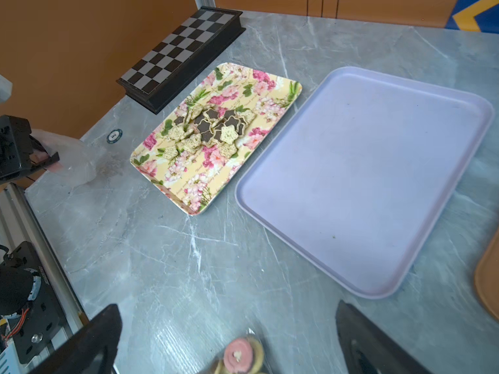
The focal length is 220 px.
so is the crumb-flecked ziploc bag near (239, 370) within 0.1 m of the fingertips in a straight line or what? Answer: no
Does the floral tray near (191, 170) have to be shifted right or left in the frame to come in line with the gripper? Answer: right
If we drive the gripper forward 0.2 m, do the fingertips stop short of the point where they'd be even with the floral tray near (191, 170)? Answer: yes
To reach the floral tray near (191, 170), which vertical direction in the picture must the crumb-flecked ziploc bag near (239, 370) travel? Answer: up
